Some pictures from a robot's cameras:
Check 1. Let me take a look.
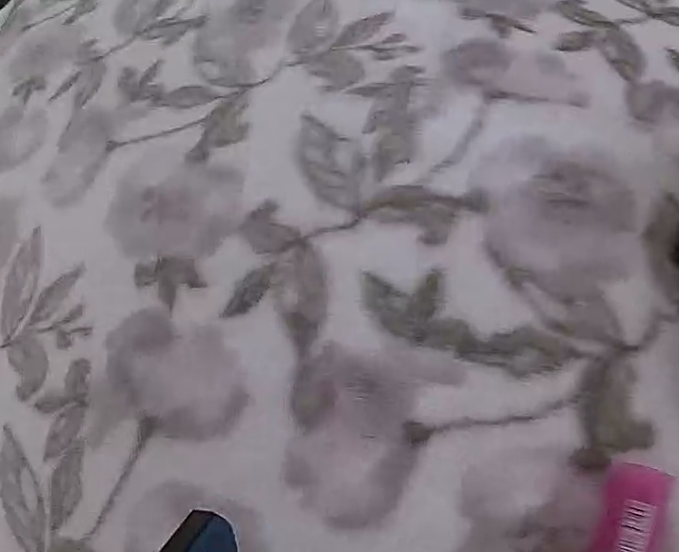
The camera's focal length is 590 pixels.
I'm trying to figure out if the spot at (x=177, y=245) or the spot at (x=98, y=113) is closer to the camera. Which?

spot at (x=177, y=245)

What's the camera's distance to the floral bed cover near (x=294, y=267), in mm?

231

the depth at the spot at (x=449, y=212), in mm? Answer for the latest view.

226

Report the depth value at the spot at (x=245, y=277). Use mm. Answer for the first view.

235

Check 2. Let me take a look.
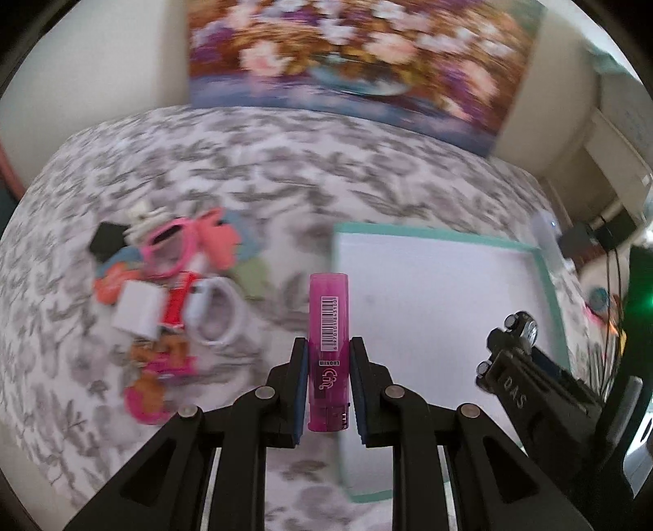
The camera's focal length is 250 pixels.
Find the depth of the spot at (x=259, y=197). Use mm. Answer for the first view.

251

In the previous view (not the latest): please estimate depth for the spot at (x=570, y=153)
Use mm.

227

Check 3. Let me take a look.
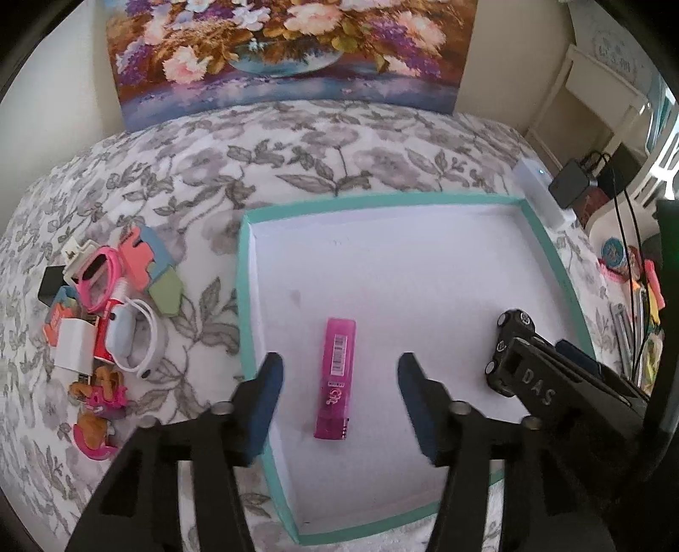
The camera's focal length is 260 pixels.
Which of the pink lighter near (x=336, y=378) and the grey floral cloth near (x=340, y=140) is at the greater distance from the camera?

grey floral cloth

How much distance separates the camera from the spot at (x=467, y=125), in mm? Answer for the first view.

243

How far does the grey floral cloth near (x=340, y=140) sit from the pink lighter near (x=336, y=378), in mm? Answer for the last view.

265

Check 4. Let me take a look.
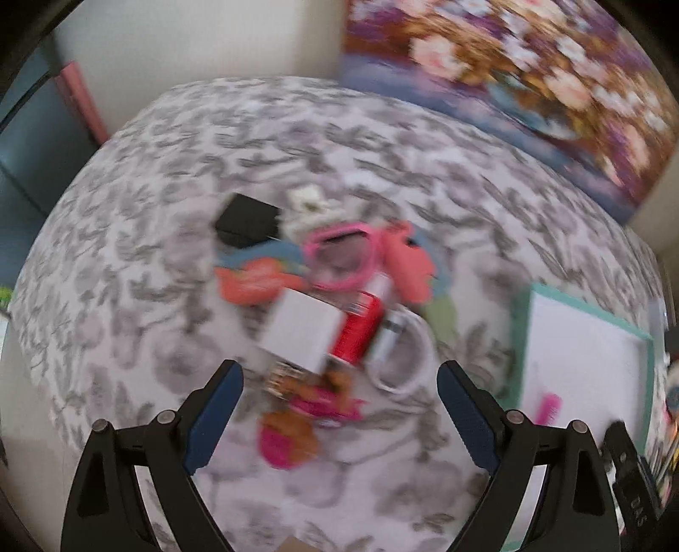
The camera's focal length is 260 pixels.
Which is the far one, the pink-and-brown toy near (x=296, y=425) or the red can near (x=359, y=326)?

red can

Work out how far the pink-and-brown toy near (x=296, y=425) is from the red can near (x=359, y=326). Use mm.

76

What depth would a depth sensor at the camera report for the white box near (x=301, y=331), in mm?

153

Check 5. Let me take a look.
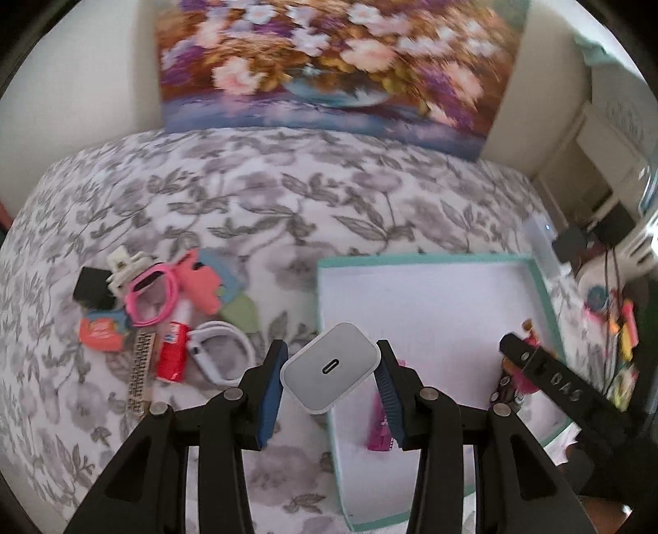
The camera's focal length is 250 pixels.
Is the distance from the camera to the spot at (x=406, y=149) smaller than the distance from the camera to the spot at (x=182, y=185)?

no

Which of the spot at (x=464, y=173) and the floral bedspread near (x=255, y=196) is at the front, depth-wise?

floral bedspread near (x=255, y=196)

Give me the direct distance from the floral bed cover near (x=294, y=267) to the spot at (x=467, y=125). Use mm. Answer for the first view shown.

95

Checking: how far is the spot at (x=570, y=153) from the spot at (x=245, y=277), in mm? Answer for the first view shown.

143

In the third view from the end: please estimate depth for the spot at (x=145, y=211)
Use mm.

220

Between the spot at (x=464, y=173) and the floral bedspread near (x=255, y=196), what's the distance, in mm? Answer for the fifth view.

348

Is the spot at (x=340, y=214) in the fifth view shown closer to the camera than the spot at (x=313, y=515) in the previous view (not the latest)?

no

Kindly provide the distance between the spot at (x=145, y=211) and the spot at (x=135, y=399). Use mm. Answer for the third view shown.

195

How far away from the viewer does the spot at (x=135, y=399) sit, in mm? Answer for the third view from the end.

147

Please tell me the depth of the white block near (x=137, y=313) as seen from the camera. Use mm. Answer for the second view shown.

154

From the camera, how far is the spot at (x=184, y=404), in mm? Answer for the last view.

174

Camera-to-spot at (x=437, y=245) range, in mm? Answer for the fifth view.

279

